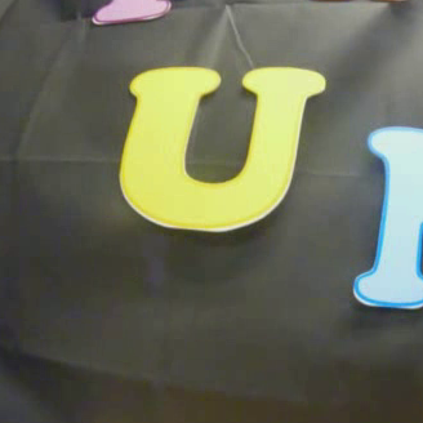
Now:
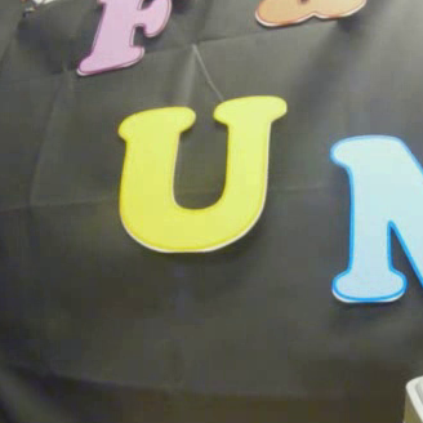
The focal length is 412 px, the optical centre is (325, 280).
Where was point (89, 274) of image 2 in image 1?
[76, 244]
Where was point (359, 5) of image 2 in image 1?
out of view
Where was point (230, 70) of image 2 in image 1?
[264, 37]
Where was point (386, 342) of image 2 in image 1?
[402, 351]
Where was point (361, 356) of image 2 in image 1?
[373, 364]
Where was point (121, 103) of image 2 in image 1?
[137, 58]
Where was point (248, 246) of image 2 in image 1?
[263, 231]
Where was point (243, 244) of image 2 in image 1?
[258, 228]
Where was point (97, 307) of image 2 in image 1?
[80, 283]
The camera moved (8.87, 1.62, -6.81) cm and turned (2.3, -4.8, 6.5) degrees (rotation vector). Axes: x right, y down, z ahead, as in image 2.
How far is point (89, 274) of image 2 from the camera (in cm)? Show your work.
In image 1: (76, 244)
Lens distortion: too large to triangulate
Depth by eye ≈ 76.7 cm
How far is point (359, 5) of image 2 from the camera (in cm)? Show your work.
In image 1: out of view, so can't triangulate
Depth by eye ≈ 72.6 cm
